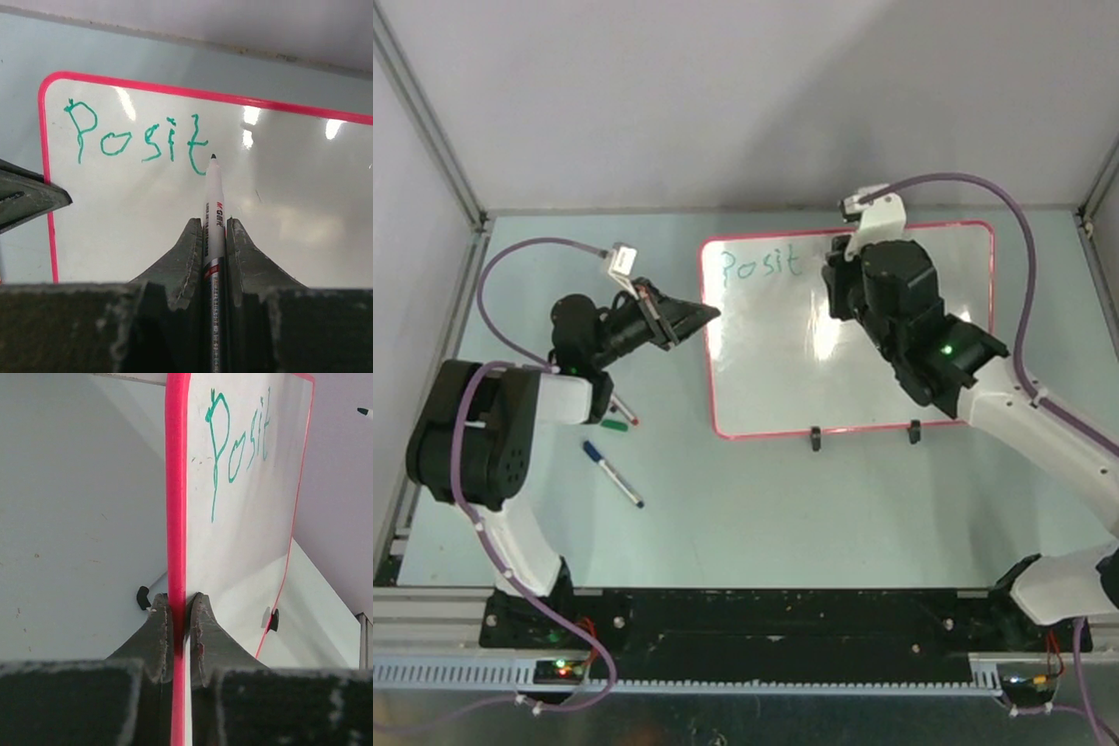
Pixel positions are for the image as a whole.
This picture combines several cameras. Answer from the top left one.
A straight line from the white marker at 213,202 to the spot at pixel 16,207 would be 21 cm long.
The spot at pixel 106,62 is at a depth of 60 cm.
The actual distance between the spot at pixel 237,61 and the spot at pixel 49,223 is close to 41 cm.
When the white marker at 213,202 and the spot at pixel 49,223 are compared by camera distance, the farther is the spot at pixel 49,223.
